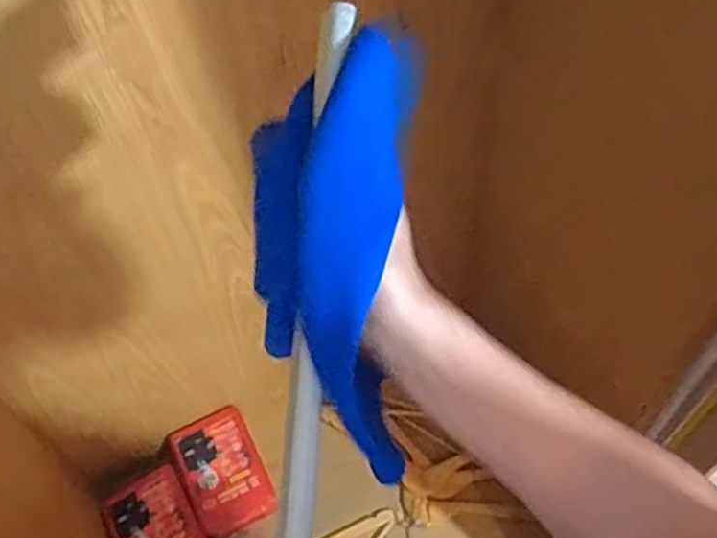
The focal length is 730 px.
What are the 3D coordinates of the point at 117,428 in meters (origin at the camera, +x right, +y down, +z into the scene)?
(-0.404, 0.266, 1.241)

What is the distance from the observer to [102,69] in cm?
72.1

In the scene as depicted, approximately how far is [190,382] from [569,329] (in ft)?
2.049

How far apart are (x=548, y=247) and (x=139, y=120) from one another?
0.634m

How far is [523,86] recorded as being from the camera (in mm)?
961

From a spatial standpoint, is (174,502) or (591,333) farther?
(174,502)

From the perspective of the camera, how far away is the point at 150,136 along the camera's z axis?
80.5cm

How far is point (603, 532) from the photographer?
379 mm

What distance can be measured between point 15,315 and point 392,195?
2.334 ft

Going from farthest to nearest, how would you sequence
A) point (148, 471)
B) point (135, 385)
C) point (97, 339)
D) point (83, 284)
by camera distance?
point (148, 471) > point (135, 385) > point (97, 339) > point (83, 284)

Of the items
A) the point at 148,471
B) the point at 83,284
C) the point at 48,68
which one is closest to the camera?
the point at 48,68

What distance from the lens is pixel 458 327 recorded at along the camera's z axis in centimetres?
38.5

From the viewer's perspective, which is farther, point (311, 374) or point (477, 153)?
point (477, 153)

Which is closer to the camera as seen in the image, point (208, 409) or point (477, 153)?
point (477, 153)

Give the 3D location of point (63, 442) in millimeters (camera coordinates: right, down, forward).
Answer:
(-473, 278, 1188)

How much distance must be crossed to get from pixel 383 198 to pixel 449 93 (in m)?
0.699

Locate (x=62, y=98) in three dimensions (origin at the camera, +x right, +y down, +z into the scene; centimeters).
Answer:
(-29.7, -17.1, 72.9)

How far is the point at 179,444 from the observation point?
1329 mm

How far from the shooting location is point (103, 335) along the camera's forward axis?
1.051 meters

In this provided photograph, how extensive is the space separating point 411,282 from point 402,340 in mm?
31

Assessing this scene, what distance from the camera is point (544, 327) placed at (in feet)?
3.908

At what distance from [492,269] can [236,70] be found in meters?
0.577

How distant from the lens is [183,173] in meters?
0.895
